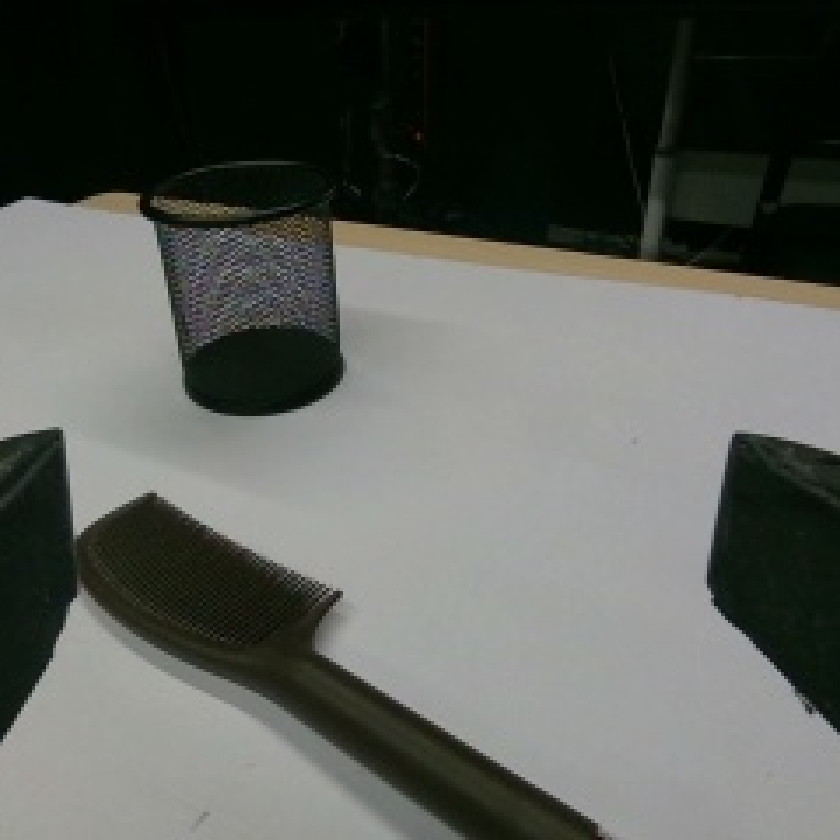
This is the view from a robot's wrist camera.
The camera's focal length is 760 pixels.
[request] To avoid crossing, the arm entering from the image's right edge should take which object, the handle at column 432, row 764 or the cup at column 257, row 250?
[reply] The handle
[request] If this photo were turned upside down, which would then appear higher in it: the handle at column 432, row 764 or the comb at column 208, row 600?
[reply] The handle
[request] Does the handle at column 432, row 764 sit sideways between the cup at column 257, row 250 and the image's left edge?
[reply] No
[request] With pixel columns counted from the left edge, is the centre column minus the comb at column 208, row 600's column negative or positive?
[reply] Positive
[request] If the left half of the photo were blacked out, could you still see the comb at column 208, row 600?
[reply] No
